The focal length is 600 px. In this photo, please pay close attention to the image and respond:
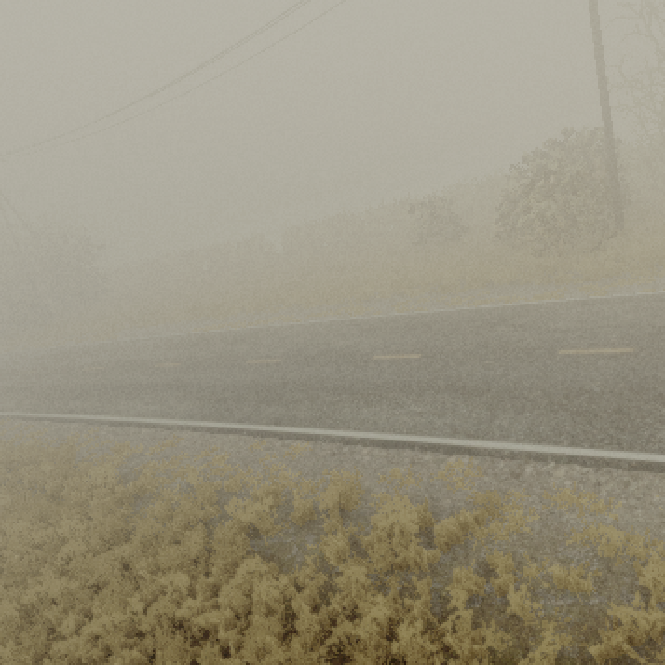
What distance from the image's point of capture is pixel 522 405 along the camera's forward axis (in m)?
11.9

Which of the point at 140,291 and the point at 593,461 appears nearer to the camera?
the point at 593,461

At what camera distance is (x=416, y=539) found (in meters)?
8.92

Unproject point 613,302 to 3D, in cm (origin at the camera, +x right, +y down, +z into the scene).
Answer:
(708, -71, 1549)

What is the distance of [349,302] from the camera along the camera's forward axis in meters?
23.2

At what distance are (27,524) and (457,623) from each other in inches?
396

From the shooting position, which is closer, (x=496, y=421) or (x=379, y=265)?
(x=496, y=421)

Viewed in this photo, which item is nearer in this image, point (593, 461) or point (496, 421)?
point (593, 461)

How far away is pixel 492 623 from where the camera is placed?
719 centimetres

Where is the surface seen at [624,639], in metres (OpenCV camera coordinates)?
(3.26, 3.46, 6.65)

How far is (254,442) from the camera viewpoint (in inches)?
566

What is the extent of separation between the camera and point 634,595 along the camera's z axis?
7.31 meters

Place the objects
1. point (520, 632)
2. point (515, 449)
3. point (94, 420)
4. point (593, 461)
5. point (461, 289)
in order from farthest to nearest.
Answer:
point (461, 289)
point (94, 420)
point (515, 449)
point (593, 461)
point (520, 632)

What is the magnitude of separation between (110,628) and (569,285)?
15.2m

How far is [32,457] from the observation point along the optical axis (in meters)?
17.5

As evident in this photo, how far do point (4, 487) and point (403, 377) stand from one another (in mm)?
11198

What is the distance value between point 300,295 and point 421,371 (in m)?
11.6

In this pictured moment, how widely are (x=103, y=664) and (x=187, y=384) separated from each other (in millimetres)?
11087

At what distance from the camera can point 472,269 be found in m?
22.2

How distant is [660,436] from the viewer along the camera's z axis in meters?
9.79

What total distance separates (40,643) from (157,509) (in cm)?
325

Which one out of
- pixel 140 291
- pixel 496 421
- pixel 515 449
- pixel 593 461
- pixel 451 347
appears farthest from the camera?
pixel 140 291
